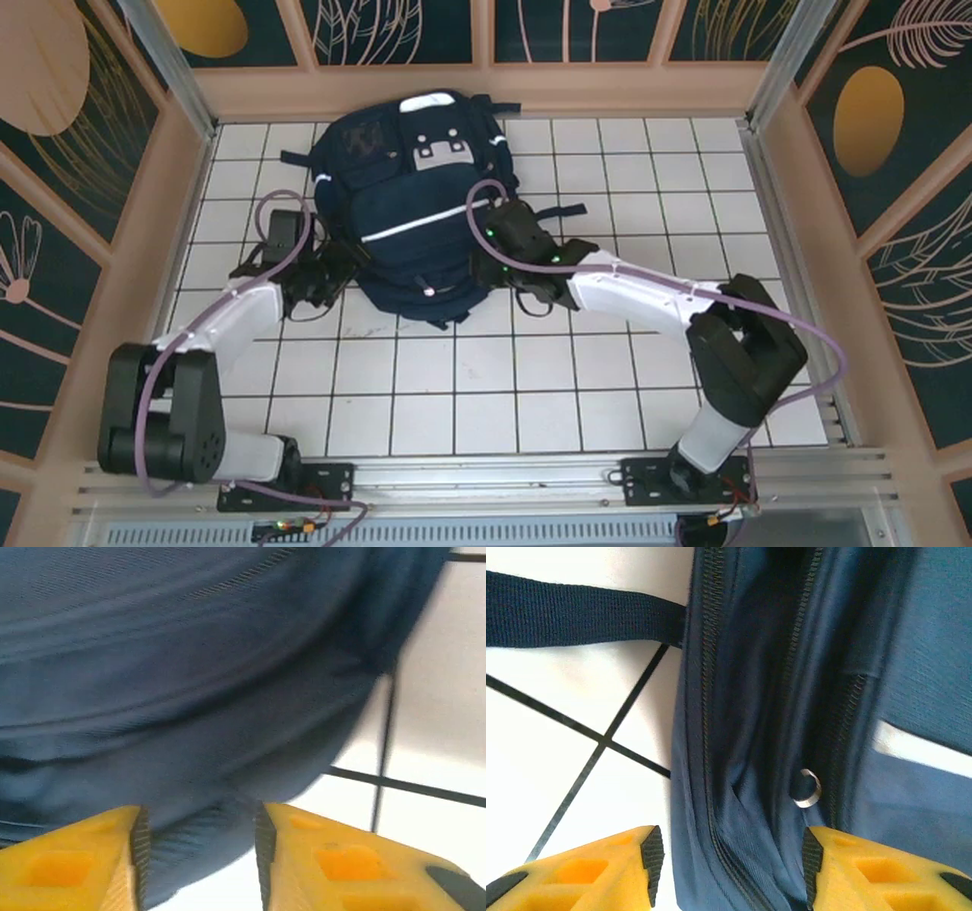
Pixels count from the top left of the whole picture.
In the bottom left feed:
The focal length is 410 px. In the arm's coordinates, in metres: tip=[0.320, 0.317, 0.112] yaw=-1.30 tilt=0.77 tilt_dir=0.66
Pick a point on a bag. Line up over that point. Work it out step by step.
Bag: at (194, 847)
Where the gripper would land: (278, 799)
Offset right in the image ≈ -0.025 m
Offset up in the image ≈ -0.015 m
Image right, in the arm's axes = (cos(yaw), sin(yaw)) = (cos(-1.30), sin(-1.30)) = (0.267, -0.964)
Image up, in the arm's axes = (-sin(yaw), cos(yaw)) = (0.964, 0.267)
Move = offset right × image right + offset up × image up = -0.025 × (0.267, -0.964) + (-0.015) × (0.964, 0.267) = (-0.021, 0.020) m
Goal = tip + move = (0.320, 0.317) + (-0.021, 0.020) = (0.299, 0.337) m
Distance to move = √((-0.021)² + 0.020²) = 0.029 m
Lined up before the move (within 0.02 m)? 0.029 ≥ 0.02, so no
